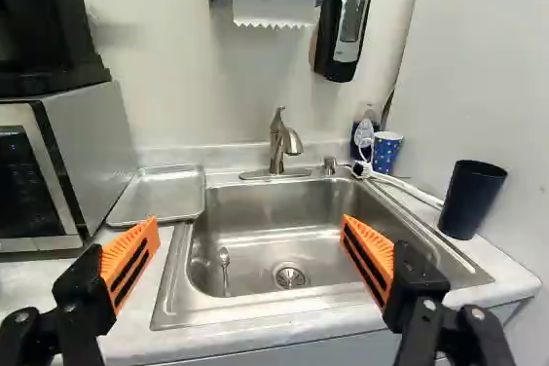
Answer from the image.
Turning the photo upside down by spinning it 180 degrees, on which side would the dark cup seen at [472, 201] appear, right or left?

Left.

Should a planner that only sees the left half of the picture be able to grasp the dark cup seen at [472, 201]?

No.

